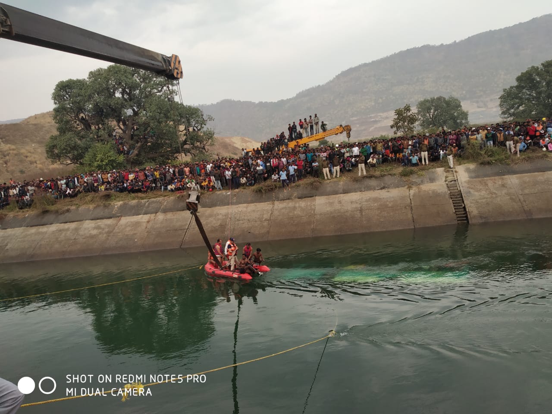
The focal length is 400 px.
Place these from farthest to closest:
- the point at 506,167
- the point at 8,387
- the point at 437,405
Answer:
the point at 506,167 > the point at 437,405 > the point at 8,387

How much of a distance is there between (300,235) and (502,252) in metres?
13.2

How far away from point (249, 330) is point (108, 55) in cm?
1008

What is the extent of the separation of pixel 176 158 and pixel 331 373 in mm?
44200

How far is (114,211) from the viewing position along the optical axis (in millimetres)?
34562

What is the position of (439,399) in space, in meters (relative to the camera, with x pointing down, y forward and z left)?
(4.24, 8.84, -3.61)

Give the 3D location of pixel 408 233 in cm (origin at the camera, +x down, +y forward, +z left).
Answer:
(164, 2470, -816)

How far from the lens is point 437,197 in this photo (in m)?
26.8

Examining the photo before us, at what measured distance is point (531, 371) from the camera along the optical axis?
9.27m

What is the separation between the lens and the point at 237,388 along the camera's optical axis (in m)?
10.3

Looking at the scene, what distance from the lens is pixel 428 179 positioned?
28109 mm

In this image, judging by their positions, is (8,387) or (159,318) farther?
(159,318)

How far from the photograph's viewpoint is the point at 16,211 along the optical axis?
123 ft

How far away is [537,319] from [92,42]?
1519cm

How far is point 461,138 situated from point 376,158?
6067 millimetres

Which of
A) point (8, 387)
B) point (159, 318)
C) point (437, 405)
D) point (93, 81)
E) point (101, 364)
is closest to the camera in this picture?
point (8, 387)

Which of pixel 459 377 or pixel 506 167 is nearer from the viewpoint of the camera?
pixel 459 377

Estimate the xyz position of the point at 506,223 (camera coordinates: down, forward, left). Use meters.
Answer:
(0.98, 23.64, -13.61)

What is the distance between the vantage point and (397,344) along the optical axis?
11.2 meters

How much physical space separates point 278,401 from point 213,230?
844 inches

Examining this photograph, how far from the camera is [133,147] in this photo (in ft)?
162

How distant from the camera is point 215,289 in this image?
1933cm

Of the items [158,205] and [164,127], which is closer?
[158,205]
